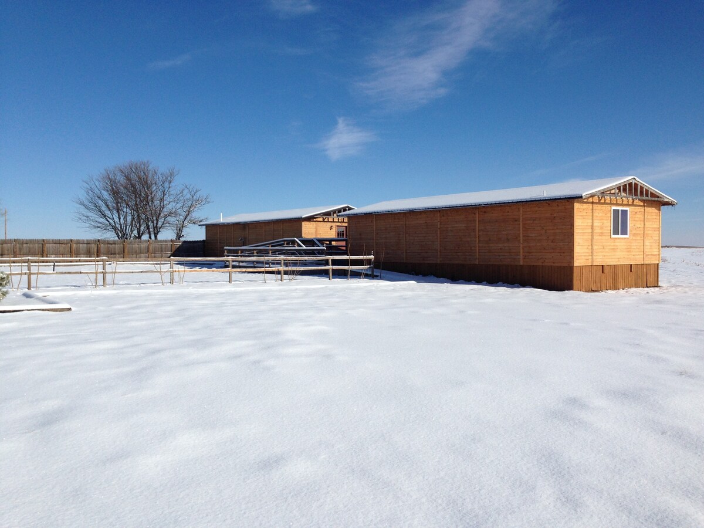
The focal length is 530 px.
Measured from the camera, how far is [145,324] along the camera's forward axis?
28.7ft

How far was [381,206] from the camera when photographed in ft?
83.2

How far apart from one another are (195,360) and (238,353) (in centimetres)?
56

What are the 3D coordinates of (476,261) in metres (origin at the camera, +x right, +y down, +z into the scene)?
(4.65, -0.10, 19.95)

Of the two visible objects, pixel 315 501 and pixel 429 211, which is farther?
pixel 429 211

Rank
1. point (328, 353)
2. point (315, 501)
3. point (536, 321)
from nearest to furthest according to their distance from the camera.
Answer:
1. point (315, 501)
2. point (328, 353)
3. point (536, 321)

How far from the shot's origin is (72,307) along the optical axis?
11.3 m

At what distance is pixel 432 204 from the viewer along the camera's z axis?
71.0ft

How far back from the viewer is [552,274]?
17.9 metres

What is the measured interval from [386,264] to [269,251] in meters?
7.93

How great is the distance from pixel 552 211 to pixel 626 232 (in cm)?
346

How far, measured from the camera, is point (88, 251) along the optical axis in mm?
35625

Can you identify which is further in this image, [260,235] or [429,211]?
[260,235]

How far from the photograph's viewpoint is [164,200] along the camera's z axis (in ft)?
160

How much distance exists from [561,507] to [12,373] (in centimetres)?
531

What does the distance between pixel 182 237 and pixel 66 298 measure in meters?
37.0

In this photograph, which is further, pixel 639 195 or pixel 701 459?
pixel 639 195

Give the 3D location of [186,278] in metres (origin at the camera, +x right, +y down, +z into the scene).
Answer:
(-6.96, 0.61, 22.41)

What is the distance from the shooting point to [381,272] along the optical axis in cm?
2056

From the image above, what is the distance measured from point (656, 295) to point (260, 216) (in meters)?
24.9

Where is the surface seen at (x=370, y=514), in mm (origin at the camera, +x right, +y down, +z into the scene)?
(98, 1329, 2818)

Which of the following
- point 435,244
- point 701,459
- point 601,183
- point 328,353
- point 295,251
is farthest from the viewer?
point 295,251

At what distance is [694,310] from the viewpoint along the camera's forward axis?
11930 millimetres
